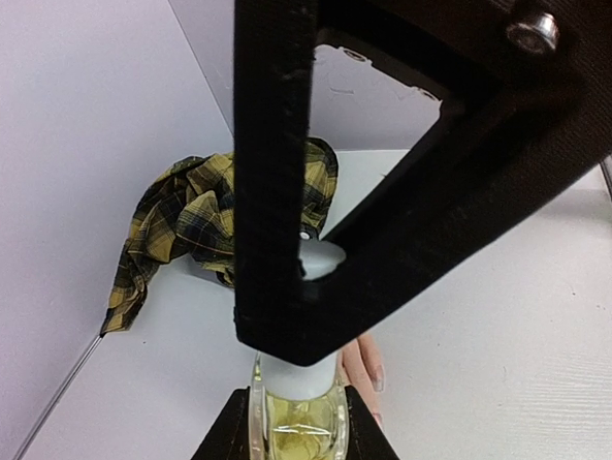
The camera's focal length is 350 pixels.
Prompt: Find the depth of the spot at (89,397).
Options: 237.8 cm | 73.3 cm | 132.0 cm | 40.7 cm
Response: 40.7 cm

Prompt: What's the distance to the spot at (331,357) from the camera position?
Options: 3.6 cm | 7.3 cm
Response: 7.3 cm

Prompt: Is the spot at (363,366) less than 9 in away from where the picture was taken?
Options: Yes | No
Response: No

